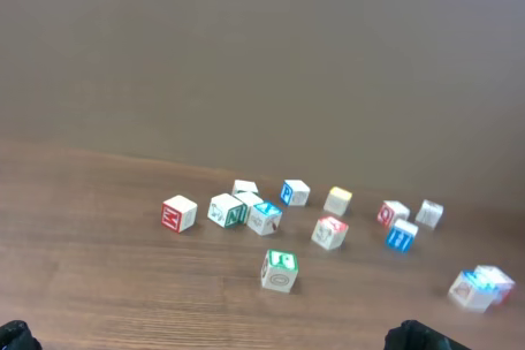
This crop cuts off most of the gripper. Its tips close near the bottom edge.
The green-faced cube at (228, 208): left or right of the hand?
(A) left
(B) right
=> (B)
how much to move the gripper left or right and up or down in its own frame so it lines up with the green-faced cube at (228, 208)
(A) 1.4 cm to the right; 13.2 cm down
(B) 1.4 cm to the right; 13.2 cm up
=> (A)
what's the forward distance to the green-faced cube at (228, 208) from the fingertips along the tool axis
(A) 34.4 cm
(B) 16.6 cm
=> (A)
